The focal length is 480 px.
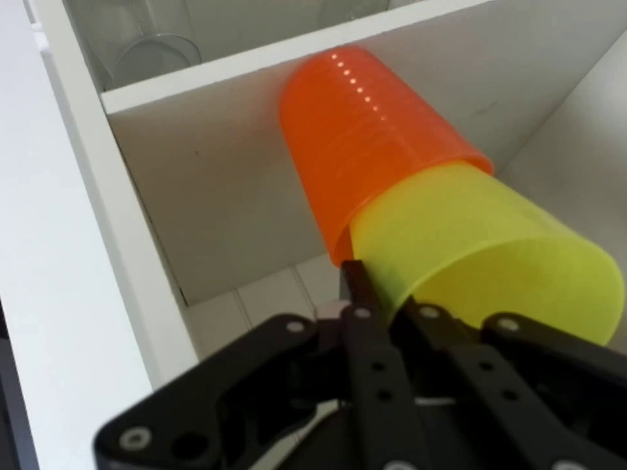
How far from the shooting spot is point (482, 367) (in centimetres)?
9.9

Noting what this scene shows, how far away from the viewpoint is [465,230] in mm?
146

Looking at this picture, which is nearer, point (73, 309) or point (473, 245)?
point (473, 245)

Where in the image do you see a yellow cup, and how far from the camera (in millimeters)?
(481, 202), 157 millimeters

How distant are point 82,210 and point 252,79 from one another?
378 millimetres

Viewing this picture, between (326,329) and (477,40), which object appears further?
(477,40)

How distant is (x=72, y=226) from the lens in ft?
1.659

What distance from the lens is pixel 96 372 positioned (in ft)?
1.466

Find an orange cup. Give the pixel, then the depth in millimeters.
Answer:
(369, 130), 193 millimeters

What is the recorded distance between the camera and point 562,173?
1.426 feet

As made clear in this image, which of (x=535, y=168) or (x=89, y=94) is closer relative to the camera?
(x=89, y=94)

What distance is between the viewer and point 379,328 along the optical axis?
0.120m

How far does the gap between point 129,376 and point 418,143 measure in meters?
0.383

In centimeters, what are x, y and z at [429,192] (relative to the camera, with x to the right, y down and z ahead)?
(3.9, -1.5, 16.6)

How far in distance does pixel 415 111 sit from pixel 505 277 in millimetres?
77

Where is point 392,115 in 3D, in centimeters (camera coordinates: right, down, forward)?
(3.1, -4.8, 19.5)

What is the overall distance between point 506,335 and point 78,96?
0.183m

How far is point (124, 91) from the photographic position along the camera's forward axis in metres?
0.201

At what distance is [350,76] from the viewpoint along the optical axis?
8.33 inches
